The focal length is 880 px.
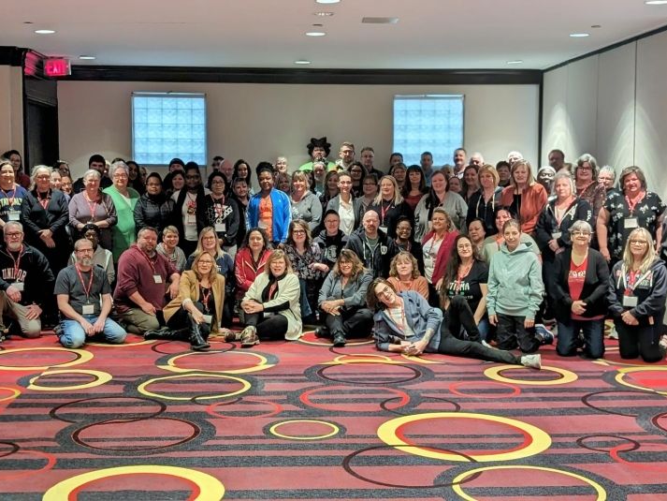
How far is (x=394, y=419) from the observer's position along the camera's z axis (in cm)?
529

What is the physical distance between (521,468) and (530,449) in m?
0.33

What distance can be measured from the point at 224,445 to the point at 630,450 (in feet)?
7.09

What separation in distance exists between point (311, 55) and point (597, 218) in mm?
4322

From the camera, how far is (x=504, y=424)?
519cm

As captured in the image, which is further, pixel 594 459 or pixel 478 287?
pixel 478 287

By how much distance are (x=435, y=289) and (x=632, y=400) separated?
8.64 ft

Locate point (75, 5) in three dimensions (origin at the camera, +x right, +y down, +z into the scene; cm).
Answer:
(-210, -199, 711)

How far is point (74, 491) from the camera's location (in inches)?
160

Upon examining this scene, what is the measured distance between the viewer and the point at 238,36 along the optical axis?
905cm

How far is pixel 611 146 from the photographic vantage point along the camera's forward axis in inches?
378

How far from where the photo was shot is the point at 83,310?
766 centimetres

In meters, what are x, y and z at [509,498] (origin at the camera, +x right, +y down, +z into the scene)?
(0.80, 1.12, 4.03)

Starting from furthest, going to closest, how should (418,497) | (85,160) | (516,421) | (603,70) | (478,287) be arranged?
(85,160)
(603,70)
(478,287)
(516,421)
(418,497)

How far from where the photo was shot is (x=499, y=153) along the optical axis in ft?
42.2

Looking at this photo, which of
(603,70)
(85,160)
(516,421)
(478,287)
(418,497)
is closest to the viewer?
(418,497)

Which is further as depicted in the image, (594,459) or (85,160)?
(85,160)

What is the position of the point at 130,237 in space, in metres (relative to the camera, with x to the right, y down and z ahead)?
(-2.02, -0.13, 8.73)

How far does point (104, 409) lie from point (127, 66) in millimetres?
7691

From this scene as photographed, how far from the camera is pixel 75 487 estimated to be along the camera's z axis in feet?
13.5

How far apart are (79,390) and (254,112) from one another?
287 inches

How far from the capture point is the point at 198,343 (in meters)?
7.40

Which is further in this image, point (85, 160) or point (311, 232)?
point (85, 160)
